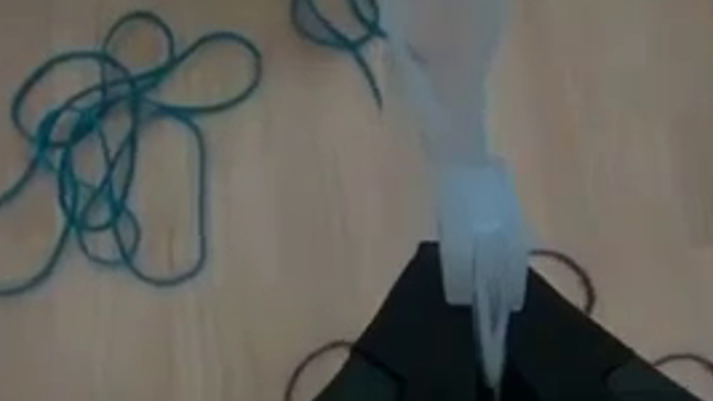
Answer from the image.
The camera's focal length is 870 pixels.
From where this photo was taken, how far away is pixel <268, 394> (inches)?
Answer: 13.3in
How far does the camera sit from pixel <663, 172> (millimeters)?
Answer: 367mm
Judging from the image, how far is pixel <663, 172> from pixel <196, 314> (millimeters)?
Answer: 203mm
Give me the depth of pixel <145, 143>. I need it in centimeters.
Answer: 35.4cm
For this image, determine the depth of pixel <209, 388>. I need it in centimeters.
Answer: 33.7cm
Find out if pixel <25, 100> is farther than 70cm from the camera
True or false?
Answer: false
